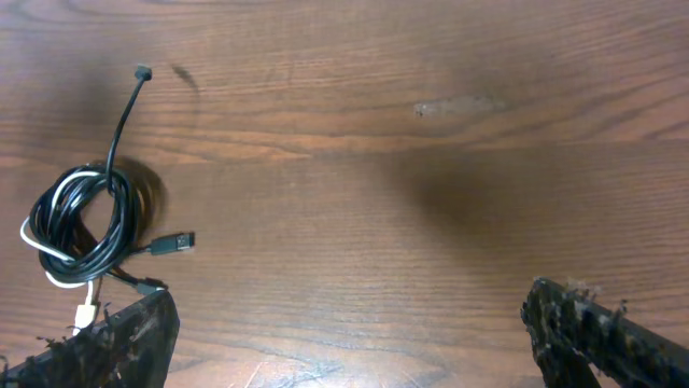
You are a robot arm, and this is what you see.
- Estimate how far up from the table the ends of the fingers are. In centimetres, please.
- ~20.0 cm
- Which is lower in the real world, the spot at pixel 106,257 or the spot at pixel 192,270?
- the spot at pixel 192,270
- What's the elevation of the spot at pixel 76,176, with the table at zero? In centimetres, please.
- ~2.8 cm
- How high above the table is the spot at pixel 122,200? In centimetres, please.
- ~3.1 cm
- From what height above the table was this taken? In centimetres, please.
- ~29.9 cm
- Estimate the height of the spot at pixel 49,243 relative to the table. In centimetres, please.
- ~2.8 cm
